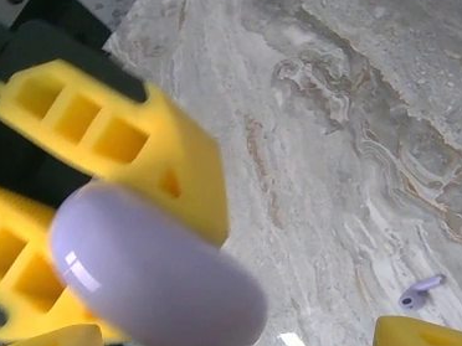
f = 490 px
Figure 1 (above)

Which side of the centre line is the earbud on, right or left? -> Right.
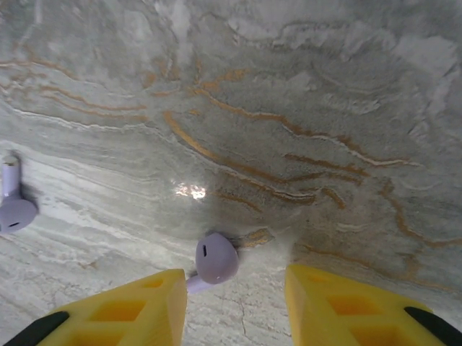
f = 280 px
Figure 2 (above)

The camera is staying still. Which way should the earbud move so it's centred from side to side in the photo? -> Right.
